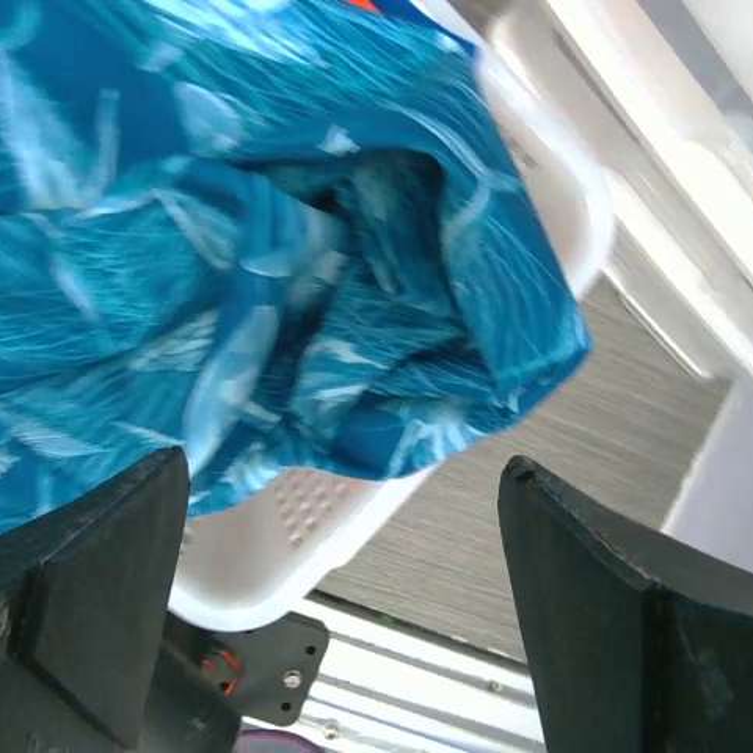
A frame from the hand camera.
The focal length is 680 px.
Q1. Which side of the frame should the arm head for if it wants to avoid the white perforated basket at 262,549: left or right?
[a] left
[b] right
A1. [b] right

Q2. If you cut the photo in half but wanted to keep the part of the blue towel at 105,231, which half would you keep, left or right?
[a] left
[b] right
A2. [a] left

